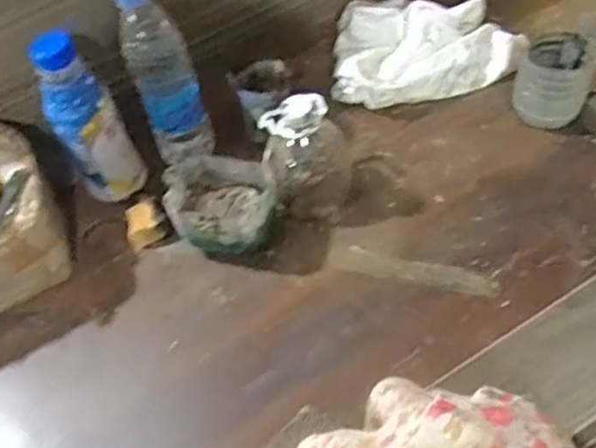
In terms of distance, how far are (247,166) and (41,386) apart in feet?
0.971

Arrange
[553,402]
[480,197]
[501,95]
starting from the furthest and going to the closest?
[501,95], [480,197], [553,402]

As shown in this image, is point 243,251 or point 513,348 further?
point 243,251

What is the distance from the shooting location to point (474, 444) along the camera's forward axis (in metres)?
0.220

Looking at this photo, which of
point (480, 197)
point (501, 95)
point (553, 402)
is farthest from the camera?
point (501, 95)

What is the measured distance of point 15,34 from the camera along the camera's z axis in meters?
0.682

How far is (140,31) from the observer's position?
63.8 cm

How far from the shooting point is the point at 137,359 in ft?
1.935

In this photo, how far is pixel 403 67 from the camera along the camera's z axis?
2.406 feet

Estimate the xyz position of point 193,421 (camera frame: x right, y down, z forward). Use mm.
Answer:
(-92, 174, 546)

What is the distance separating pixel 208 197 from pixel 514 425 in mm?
470

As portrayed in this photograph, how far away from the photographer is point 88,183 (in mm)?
731

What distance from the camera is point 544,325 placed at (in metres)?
0.355

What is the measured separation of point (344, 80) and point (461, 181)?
0.174m

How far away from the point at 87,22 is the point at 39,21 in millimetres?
51

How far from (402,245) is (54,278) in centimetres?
35.3

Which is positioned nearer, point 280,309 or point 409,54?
point 280,309

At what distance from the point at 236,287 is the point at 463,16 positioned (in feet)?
1.345

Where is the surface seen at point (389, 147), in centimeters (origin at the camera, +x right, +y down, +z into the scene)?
(10.0, -8.2, 71.6)

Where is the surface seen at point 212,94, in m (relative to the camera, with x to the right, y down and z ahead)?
(-0.110, -0.165, 0.836)

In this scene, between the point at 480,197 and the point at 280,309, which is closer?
the point at 280,309

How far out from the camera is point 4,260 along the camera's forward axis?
1.938 feet

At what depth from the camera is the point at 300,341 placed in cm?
57.7
